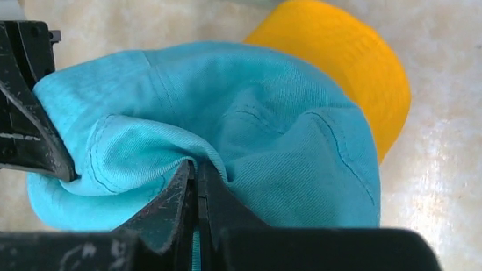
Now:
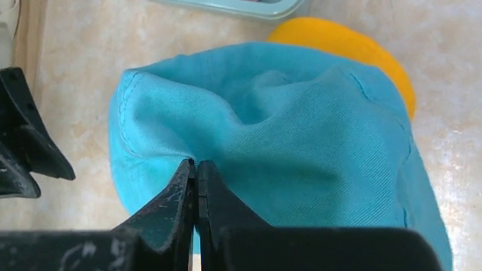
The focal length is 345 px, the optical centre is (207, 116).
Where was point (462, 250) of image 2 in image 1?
[446, 240]
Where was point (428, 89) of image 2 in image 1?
[418, 76]
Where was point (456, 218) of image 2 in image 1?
[441, 209]
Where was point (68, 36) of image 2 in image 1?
[48, 15]
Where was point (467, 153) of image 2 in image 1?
[455, 143]
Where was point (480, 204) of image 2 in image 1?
[466, 195]
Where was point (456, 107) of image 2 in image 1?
[446, 96]
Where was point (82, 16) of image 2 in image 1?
out of view
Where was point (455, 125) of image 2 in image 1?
[444, 115]
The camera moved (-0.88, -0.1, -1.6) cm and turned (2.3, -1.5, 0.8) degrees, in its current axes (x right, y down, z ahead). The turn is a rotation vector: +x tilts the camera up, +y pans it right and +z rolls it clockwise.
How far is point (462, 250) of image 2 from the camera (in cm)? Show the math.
Match in image 1: (446, 240)
Lens distortion: small
Without the rotation = (446, 240) rotated by (-2.3, 1.5, -0.8) degrees = (465, 255)
Shift in y = 255 - 250 = 5 px, too small to triangulate
Depth: about 38.6 cm
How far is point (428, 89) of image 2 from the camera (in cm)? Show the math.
Match in image 1: (418, 76)
Lens distortion: small
Without the rotation = (418, 76) rotated by (-2.3, 1.5, -0.8) degrees = (429, 86)
Shift in y = 86 - 89 = -3 px, too small to triangulate
Depth: about 40.7 cm
